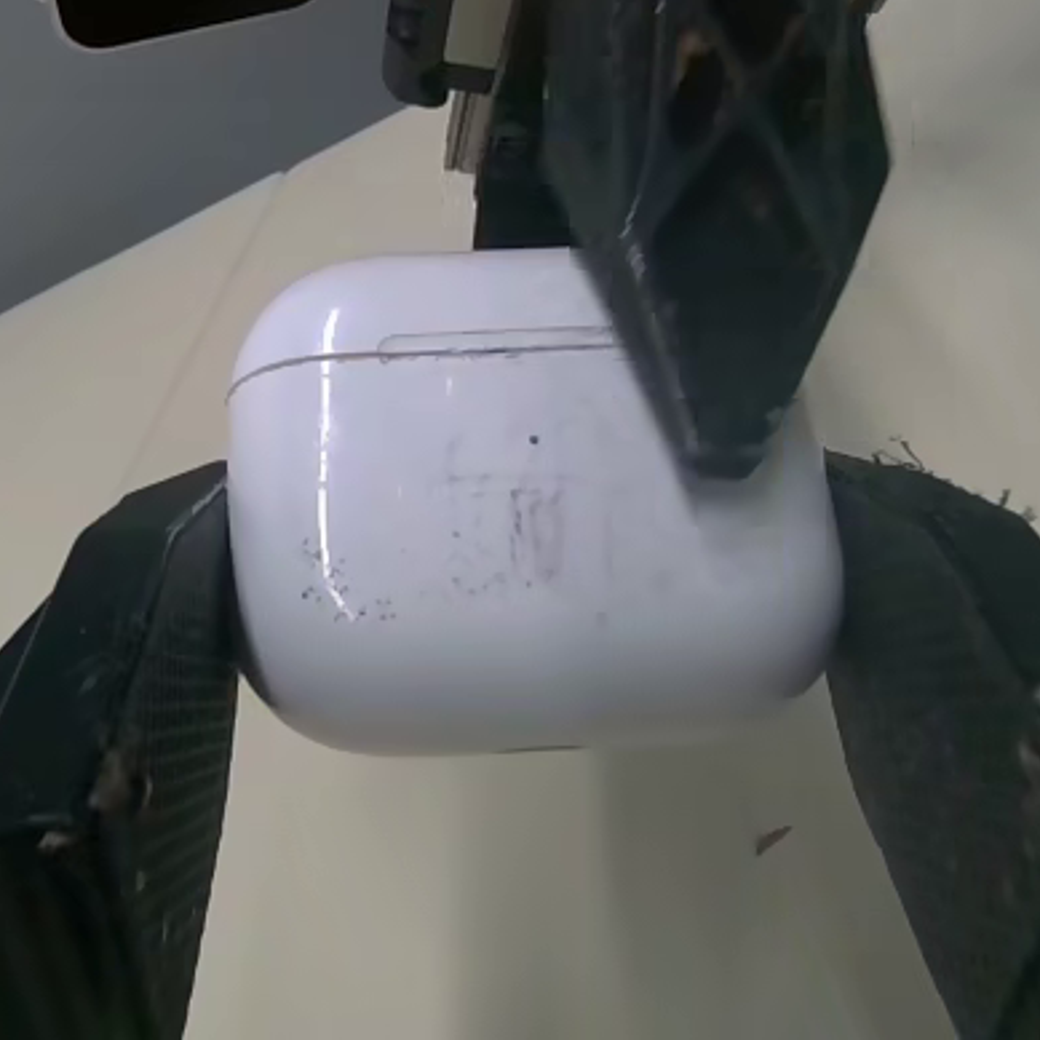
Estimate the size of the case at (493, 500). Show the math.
Actual size ≈ 4.8 cm
Opposite edges: (231, 516), (826, 482)
Size in pixels = √((826 − 231)² + (516 − 482)²) = 596 px
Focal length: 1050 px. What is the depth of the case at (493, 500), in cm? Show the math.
Depth = focal length × actual size ÷ size in pixels = 1050 × 4.8 ÷ 596 = 8.5 cm
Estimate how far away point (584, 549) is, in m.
0.079
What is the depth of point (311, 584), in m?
0.080
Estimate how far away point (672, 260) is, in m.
0.074
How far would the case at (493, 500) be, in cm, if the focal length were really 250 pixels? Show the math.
Depth = focal length × actual size ÷ size in pixels = 250 × 4.8 ÷ 596 = 2.0 cm
